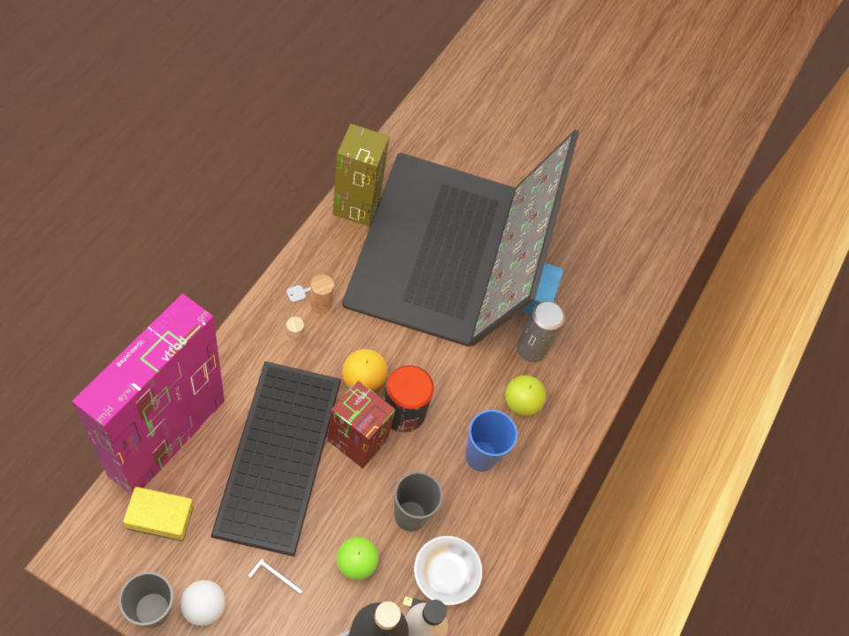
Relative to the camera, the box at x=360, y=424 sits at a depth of 1.49m.
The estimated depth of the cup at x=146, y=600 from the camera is 1.46m.
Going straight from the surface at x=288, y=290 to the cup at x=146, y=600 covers 0.56m.
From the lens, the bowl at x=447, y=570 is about 1.53m away.
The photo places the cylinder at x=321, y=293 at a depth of 1.65m.
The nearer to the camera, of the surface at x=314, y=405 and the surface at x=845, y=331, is the surface at x=314, y=405.
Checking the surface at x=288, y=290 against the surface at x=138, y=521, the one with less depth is the surface at x=138, y=521.
